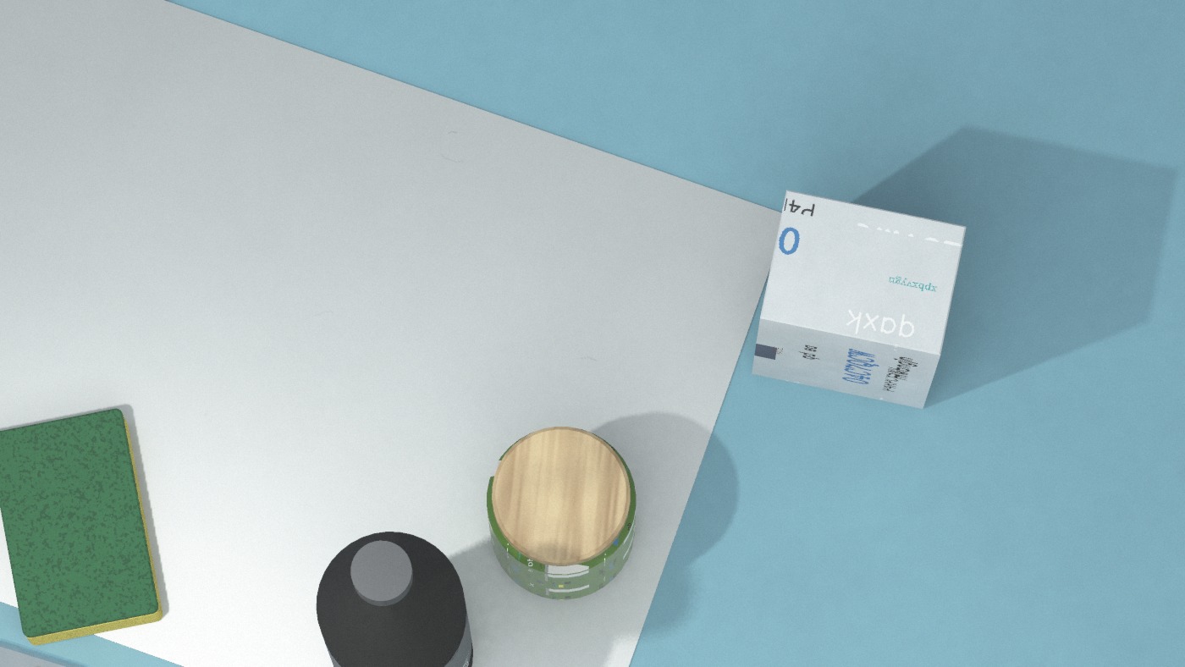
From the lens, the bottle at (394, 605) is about 8.6 ft away.
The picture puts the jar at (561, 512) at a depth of 9.1 ft.
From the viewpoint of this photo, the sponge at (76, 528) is 9.4 ft away.
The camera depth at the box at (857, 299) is 9.1 ft.
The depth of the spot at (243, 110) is 9.6 ft.
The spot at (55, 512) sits 9.4 ft from the camera.
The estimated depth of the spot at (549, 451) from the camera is 9.1 ft.
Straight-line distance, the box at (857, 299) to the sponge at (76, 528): 1.5 ft.
